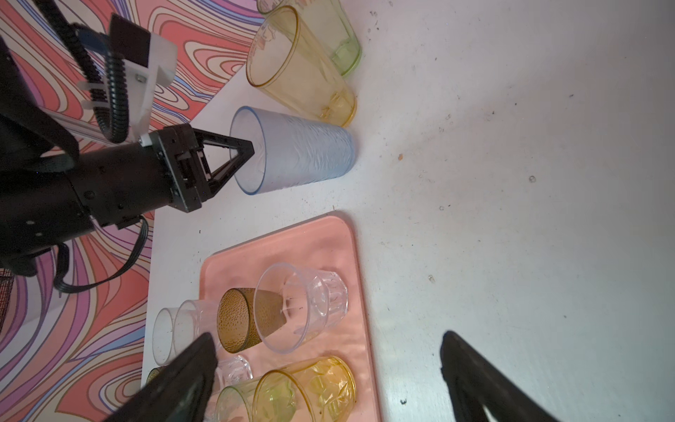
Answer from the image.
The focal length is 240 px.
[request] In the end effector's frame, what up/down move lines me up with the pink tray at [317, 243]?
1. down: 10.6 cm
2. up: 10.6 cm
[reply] 1.
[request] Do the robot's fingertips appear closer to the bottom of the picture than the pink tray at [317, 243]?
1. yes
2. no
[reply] 1.
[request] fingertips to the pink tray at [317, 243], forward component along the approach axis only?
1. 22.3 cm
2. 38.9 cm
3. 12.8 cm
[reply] 1.
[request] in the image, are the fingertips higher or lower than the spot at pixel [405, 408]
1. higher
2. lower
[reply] 1.
